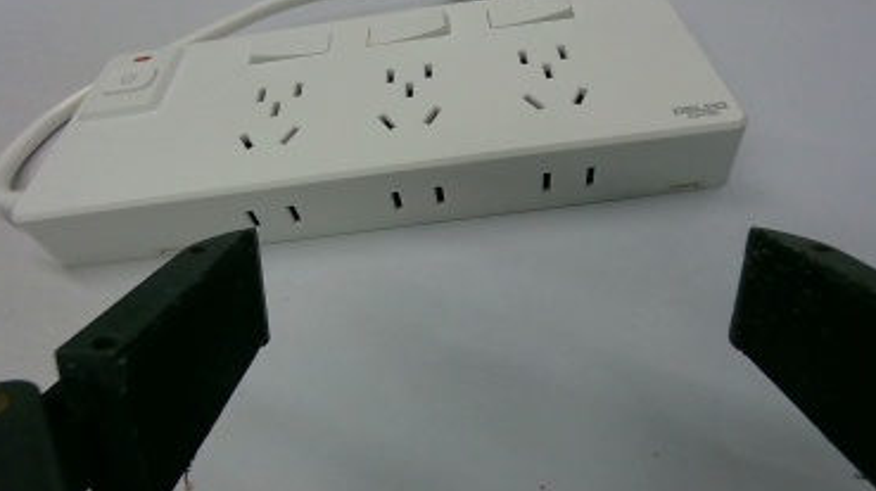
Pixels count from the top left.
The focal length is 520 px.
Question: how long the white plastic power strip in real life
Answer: 209 mm

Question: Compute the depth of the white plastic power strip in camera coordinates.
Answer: 153 mm

